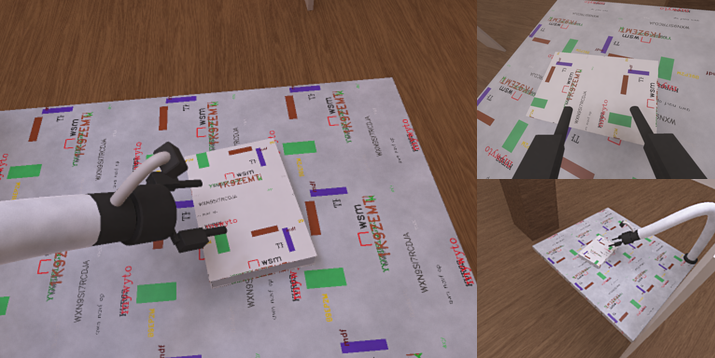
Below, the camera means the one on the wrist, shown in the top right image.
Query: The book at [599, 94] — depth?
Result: ~215 mm
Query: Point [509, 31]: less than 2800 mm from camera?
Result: yes
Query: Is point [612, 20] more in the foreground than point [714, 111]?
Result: no
